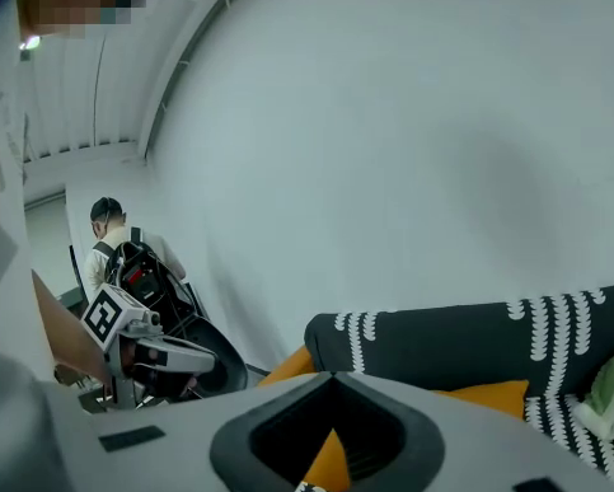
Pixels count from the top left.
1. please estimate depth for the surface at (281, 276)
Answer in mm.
850 mm
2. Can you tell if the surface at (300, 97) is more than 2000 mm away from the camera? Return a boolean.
false
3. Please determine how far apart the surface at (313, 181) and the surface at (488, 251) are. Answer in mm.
583 mm
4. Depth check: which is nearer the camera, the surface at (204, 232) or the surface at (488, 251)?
the surface at (488, 251)
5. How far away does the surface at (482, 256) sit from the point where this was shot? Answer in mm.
371 mm
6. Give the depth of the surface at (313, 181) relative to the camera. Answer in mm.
672 mm
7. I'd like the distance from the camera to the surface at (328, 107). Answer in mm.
586 mm
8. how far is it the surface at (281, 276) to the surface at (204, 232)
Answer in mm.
756 mm
